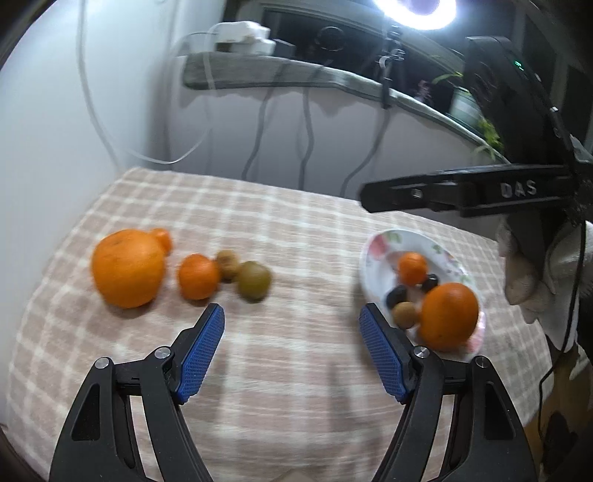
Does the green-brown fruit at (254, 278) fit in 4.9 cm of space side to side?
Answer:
Yes
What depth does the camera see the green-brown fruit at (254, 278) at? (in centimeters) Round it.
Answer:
19 cm
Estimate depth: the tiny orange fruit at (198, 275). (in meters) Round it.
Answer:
0.17 m
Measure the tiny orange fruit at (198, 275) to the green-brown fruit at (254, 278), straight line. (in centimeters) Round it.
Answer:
5 cm
